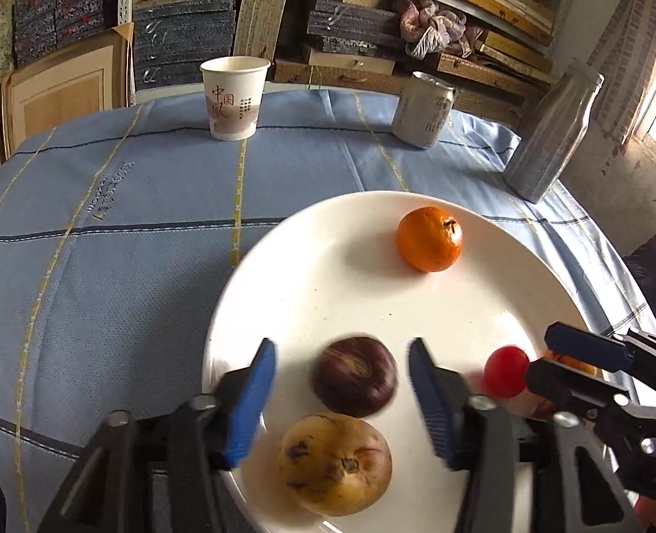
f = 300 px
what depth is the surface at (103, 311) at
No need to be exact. Around 150 millimeters
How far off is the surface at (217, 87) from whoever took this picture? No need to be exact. Around 240 millimeters
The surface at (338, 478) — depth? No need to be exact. Around 84 millimeters
